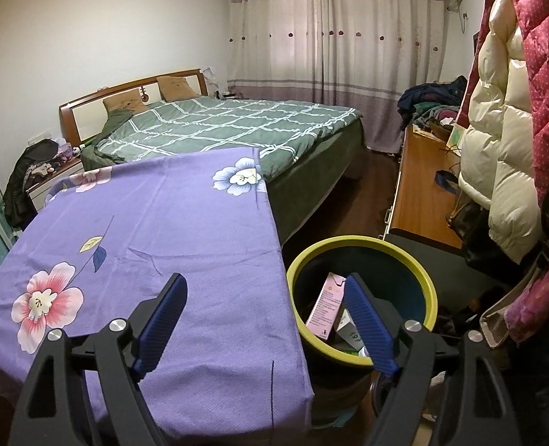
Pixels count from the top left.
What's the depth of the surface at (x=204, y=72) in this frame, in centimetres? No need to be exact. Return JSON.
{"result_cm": 271}
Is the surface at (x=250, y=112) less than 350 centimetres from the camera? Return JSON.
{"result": true}
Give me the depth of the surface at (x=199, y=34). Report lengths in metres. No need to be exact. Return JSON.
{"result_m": 2.38}
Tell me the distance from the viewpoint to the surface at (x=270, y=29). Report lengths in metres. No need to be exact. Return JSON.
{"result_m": 2.46}
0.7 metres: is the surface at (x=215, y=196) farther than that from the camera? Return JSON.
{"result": false}
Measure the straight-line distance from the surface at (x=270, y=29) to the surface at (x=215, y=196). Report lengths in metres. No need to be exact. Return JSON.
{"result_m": 3.25}
